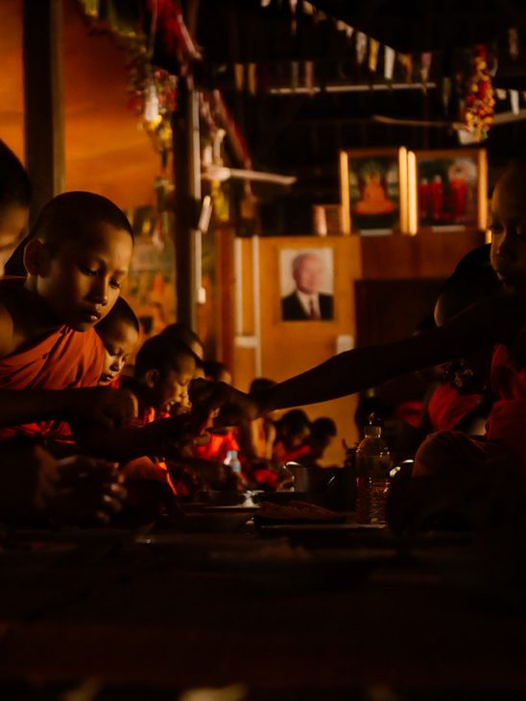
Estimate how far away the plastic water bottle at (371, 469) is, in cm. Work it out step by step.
Opposite edges: (373, 413), (373, 524)
Actual size ≈ 32.3 cm
Apparent size = 524 − 413 = 111 px
Focal length ≈ 1070 px
Depth = focal length × actual size ÷ apparent size = 1070 × 32.3 ÷ 111 = 311.4 cm
